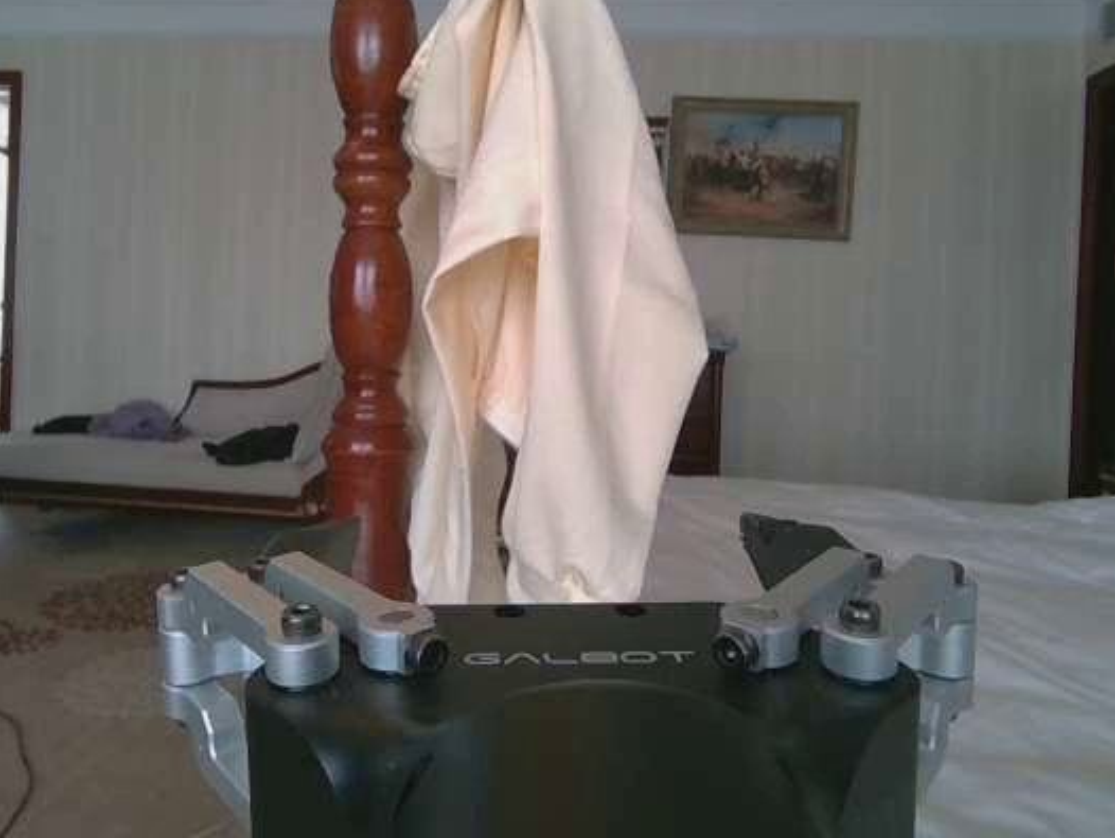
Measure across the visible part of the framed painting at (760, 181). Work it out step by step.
True size: about 60.1 cm
Opposite edges: (759, 234), (764, 101)
Apparent size = sqrt((764 - 759)^2 + (234 - 101)^2) = 133 px
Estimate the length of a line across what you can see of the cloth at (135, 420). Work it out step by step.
True size: about 33.8 cm
Opposite edges: (92, 420), (172, 420)
Apparent size = 172 - 92 = 80 px
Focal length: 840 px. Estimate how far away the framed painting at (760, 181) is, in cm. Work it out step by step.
Distance = focal length * true size / apparent size = 840 * 60.1 / 133 = 379.6 cm
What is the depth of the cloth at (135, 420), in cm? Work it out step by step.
Distance = focal length * true size / apparent size = 840 * 33.8 / 80 = 354.9 cm
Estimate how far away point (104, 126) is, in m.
4.04
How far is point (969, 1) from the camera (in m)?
3.67
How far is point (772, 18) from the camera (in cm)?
375.3
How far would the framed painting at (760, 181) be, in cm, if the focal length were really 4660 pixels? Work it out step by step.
Distance = focal length * true size / apparent size = 4660 * 60.1 / 133 = 2105.8 cm
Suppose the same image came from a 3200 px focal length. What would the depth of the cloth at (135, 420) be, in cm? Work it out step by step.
Distance = focal length * true size / apparent size = 3200 * 33.8 / 80 = 1352.0 cm
